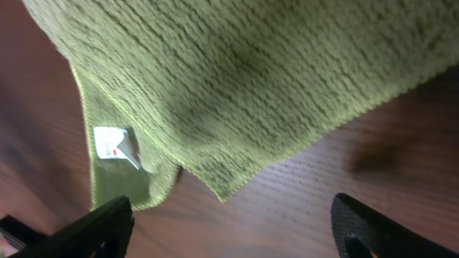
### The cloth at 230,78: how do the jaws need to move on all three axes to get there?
0.001 meters right, 0.049 meters up, 0.026 meters forward

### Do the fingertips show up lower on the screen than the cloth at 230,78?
yes

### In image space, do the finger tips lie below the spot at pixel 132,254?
no

